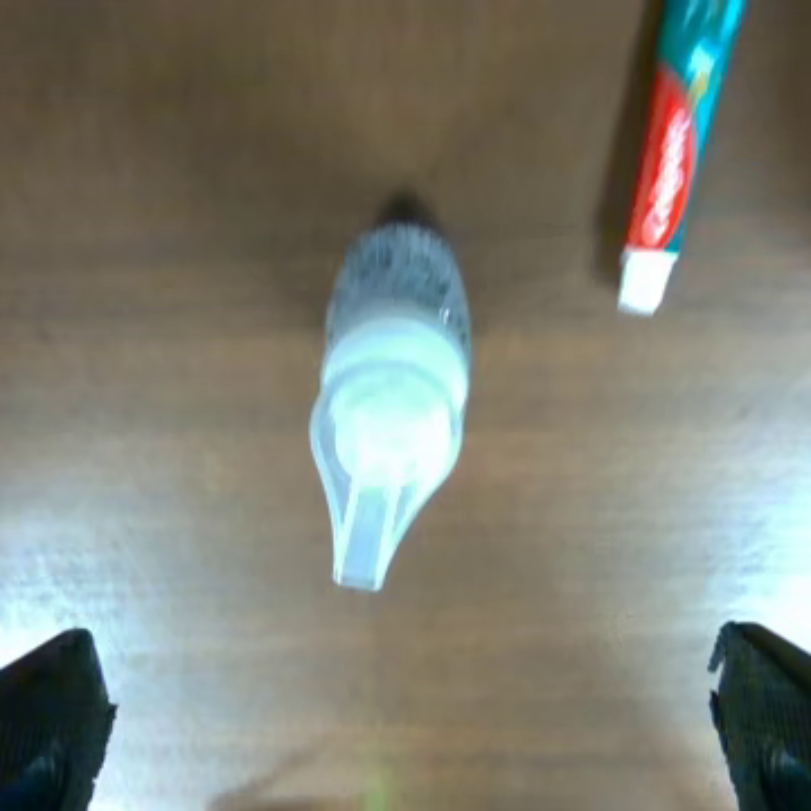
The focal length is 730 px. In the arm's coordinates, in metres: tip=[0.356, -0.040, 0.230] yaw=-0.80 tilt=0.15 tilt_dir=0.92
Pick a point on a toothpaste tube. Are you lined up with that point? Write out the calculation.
Toothpaste tube: pixel (654, 248)
Where the gripper would land: (423, 439)
Error right in the picture: about 0.090 m
Error up in the picture: about 0.034 m
Picture right, in the arm's axes = (cos(yaw), sin(yaw)) = (cos(-0.80), sin(-0.80)) = (0.697, -0.717)
Picture up, in the arm's axes = (-sin(yaw), cos(yaw)) = (0.717, 0.697)
Move = error right * picture right + error up * picture up = 0.090 * (0.697, -0.717) + 0.034 * (0.717, 0.697) = (0.087, -0.041) m
New position = tip + move = (0.356, -0.040) + (0.087, -0.041) = (0.443, -0.081) m
Distance to move = sqrt(0.087^2 + (-0.041)^2) = 0.096 m
Lined up (within 0.02 m)? 0.096 >= 0.02, so no
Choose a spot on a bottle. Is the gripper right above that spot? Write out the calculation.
Bottle: pixel (388, 413)
Where the gripper would land: (423, 439)
Error right in the picture: about -0.009 m
Error up in the picture: about 0.007 m
Picture right, in the arm's axes = (cos(yaw), sin(yaw)) = (cos(-0.80), sin(-0.80)) = (0.697, -0.717)
Picture up, in the arm's axes = (-sin(yaw), cos(yaw)) = (0.717, 0.697)
Move = error right * picture right + error up * picture up = -0.009 * (0.697, -0.717) + 0.007 * (0.717, 0.697) = (-0.001, 0.011) m
New position = tip + move = (0.356, -0.040) + (-0.001, 0.011) = (0.355, -0.029) m
Distance to move = sqrt((-0.001)^2 + 0.011^2) = 0.011 m
Lined up (within 0.02 m)? 0.011 < 0.02, so yes
